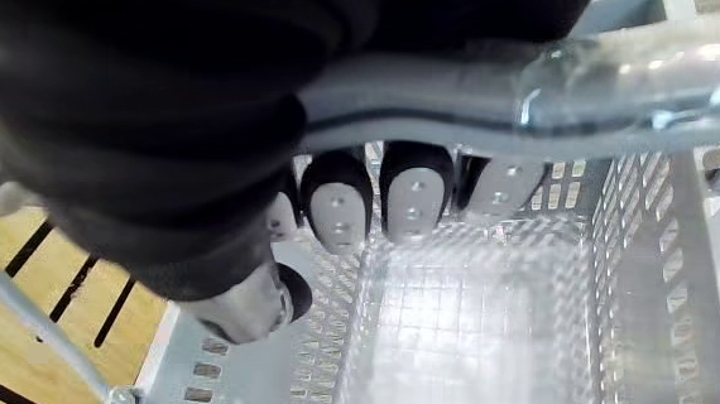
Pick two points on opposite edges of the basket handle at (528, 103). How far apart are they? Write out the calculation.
Actual size ≈ 1.9 cm
Edge pixels: (521, 46), (535, 160)
Apparent size = √((535 − 521)² + (160 − 46)²) = 115 px
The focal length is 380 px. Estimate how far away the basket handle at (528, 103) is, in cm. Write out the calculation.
Depth = focal length × actual size / apparent size = 380 × 1.9 / 115 = 6.3 cm
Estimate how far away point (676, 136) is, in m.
0.060
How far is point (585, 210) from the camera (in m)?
0.311
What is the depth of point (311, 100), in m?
0.069
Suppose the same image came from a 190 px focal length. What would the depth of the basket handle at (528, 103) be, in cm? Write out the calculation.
Depth = focal length × actual size / apparent size = 190 × 1.9 / 115 = 3.1 cm
